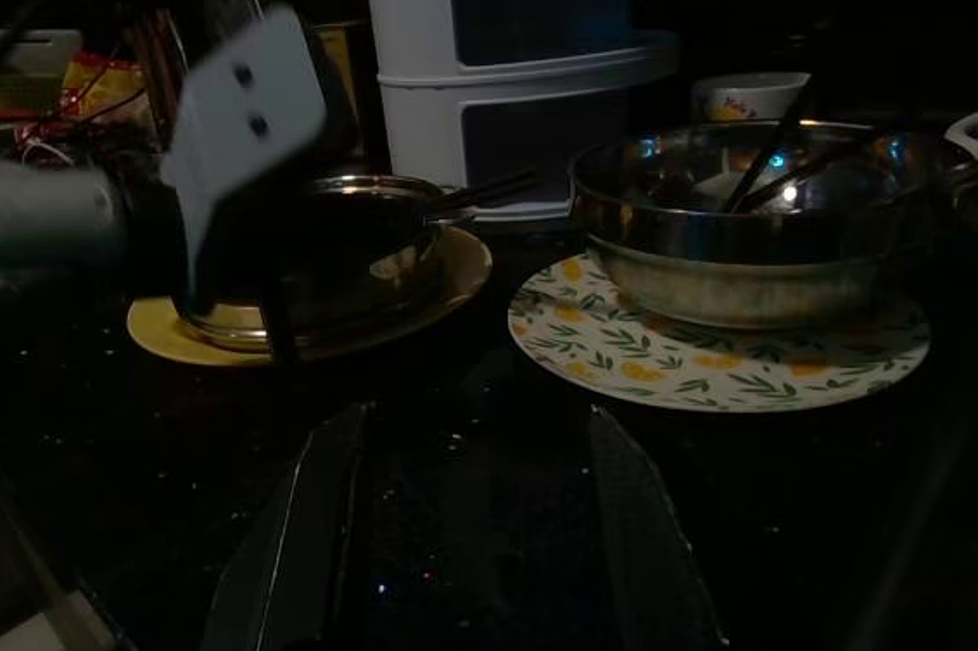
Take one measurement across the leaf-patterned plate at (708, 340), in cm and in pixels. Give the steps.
Actual size ~ 17.8 cm
Opposite edges: (508, 310), (911, 372)
Size in pixels = sqrt((911 - 508)**2 + (372 - 310)**2) = 408 px
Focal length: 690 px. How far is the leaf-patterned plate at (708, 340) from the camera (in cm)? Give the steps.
Depth = focal length * actual size / size in pixels = 690 * 17.8 / 408 = 30.1 cm
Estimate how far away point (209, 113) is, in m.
0.218
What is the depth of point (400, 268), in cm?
36.3
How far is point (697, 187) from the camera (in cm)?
37.5
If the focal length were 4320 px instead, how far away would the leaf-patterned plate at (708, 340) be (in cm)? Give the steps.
Depth = focal length * actual size / size in pixels = 4320 * 17.8 / 408 = 188.5 cm
